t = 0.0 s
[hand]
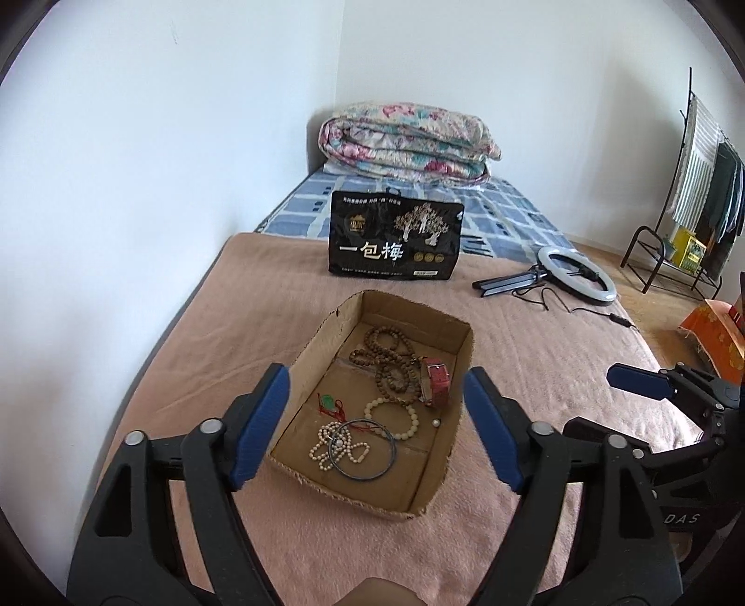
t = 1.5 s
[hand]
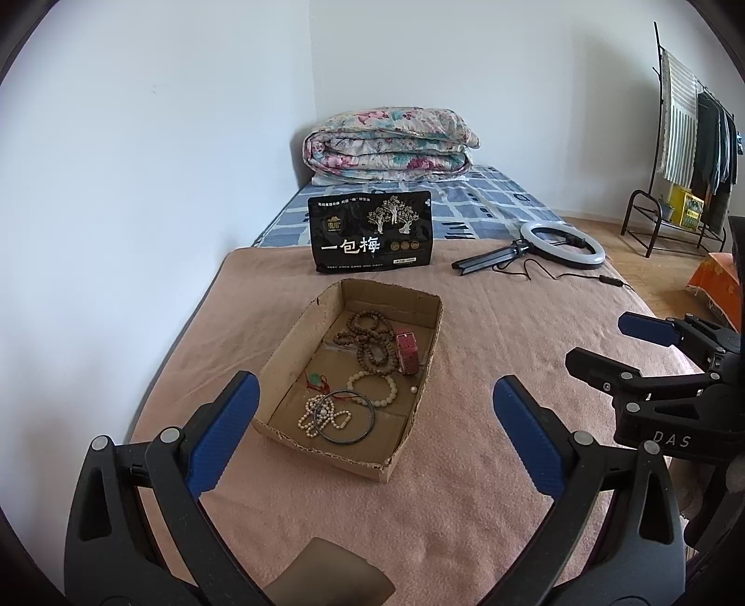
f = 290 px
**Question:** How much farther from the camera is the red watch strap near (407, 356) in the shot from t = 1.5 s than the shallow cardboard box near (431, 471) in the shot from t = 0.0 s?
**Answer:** 9.0 cm.

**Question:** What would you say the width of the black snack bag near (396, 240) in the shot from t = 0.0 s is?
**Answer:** 15.3 cm.

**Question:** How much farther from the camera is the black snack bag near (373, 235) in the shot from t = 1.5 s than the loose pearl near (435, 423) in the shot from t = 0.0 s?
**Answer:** 23.7 cm.

